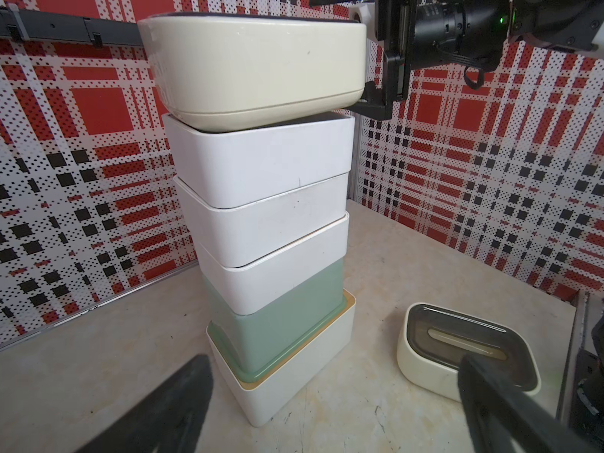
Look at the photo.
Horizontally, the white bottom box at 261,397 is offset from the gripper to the left.
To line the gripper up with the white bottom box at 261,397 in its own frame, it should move 9 cm to the left and 25 cm down.
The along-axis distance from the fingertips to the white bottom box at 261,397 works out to 14 cm.
